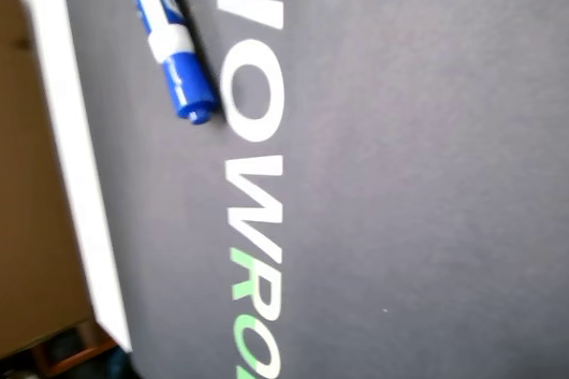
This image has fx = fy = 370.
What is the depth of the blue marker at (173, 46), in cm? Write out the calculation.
Actual size ≈ 1.7 cm
Edges: (154, 54), (192, 39)
Size in the image = √((192 − 154)² + (54 − 39)²) = 41 px
Depth = focal length × actual size / size in the image = 370 × 1.7 / 41 = 15.3 cm
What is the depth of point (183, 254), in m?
0.236
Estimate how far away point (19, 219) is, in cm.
41.4
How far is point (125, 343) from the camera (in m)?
0.380
